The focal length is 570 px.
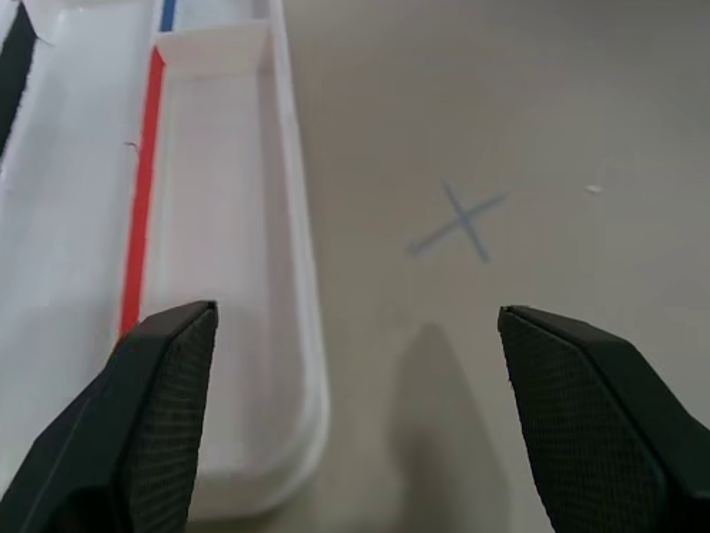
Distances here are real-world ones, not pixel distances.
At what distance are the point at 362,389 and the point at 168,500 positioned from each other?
2.51 inches

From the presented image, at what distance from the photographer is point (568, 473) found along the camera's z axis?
7.7 cm

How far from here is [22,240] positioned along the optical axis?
0.500 ft

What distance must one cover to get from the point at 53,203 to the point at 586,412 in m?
0.151

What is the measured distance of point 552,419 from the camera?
0.083 m

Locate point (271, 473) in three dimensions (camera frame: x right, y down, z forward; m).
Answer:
(-0.017, 0.042, 0.112)

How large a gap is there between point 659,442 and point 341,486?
70 mm

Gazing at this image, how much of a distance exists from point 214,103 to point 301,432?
119 millimetres

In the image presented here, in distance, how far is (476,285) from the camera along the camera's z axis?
0.471 ft

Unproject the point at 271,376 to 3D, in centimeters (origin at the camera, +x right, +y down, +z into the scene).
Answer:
(-1.9, 2.6, 12.9)

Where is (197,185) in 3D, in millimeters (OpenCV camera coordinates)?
(-47, -24, 166)

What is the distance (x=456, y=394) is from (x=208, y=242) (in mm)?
77

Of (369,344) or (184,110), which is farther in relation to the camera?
(184,110)

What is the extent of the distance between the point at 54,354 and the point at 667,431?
13.0 cm

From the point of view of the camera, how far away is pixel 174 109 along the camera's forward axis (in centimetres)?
18.5

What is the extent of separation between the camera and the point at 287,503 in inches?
4.50

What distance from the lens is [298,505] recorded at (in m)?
0.114

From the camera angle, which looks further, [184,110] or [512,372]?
[184,110]

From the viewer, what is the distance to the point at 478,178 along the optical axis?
16.5 centimetres

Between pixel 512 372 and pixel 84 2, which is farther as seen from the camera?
pixel 84 2

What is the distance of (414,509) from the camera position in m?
0.113

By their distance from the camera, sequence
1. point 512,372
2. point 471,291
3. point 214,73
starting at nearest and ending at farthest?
1. point 512,372
2. point 471,291
3. point 214,73

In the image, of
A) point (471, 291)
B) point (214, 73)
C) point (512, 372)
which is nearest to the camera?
point (512, 372)
